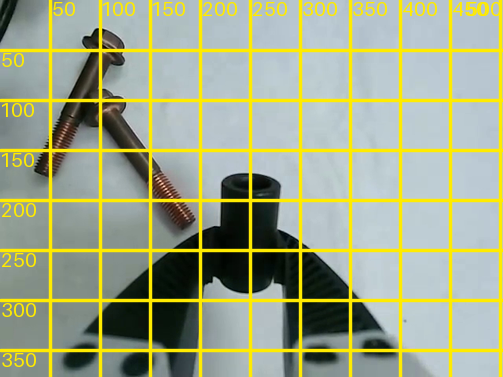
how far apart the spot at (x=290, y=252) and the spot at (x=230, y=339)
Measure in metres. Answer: Approximately 0.063 metres.
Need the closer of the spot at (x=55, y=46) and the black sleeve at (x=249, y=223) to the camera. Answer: The black sleeve at (x=249, y=223).
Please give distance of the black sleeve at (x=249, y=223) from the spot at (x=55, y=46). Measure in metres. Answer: Approximately 0.150 metres.
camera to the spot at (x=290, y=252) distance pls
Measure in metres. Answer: Approximately 0.120 metres.
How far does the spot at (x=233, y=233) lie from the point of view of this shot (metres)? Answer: Approximately 0.118 metres.
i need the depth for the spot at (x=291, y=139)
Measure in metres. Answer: Approximately 0.182 metres.
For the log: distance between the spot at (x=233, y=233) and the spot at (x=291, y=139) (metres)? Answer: Approximately 0.080 metres.
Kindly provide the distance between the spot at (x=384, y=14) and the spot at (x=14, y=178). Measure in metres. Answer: Approximately 0.213 metres.
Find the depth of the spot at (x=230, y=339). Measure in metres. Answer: Approximately 0.158 metres.
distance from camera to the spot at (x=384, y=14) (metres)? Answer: Approximately 0.204 metres.
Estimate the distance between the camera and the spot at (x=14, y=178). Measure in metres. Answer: Approximately 0.167 metres.
